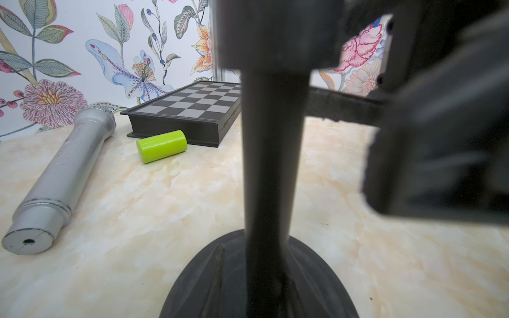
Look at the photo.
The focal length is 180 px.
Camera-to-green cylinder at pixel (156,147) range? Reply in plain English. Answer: That's 22.9 centimeters.
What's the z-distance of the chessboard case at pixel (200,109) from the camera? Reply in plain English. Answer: Roughly 31.2 centimeters.
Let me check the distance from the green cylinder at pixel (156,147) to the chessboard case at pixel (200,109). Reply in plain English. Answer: Best guess: 11.1 centimeters.
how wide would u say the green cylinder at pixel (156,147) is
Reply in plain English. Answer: Looks like 2.8 centimeters.
